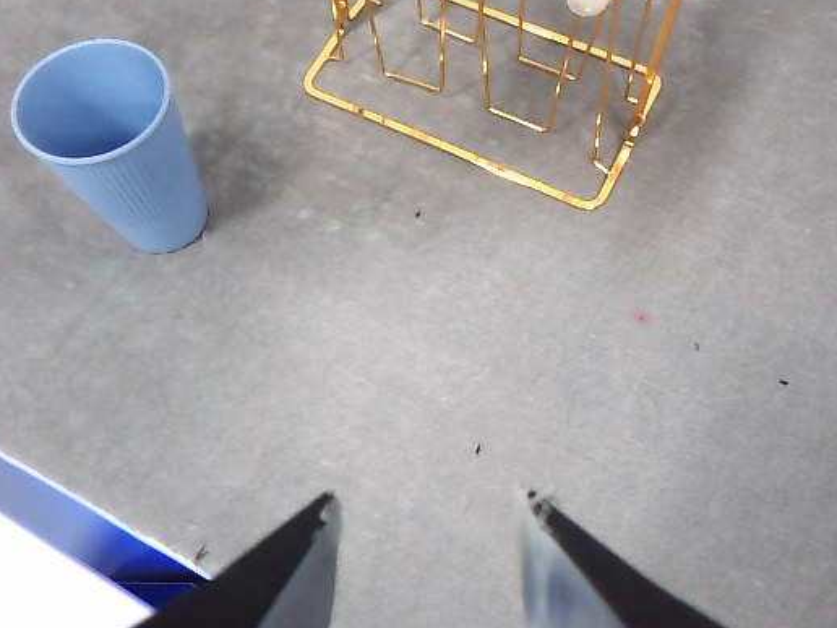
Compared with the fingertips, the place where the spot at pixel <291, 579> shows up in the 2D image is lower.
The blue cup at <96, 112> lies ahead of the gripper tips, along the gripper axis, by 34 centimeters.
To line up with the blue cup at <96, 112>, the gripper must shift left.
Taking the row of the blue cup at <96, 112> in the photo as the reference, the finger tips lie below it.
